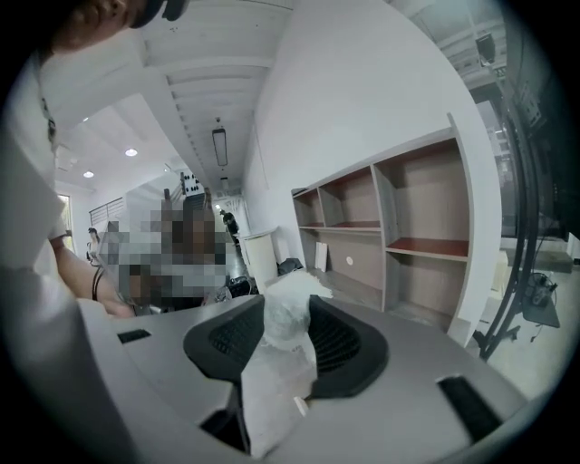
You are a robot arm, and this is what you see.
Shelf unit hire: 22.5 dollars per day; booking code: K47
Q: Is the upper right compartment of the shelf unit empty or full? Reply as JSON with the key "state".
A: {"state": "empty"}
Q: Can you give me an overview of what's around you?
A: I'm in a white-walled room with ceiling lights, and a shelf unit with several compartments stands along the wall. A person is close by on the left, and part of the background there is pixelated. Right in front of me, a crumpled white item sits between two black gripper fingers.
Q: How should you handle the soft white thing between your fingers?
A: Gently, with a light grip
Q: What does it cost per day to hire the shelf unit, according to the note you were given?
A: 22.5 dollars
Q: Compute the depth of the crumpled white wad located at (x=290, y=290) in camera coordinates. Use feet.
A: 0.3 feet.
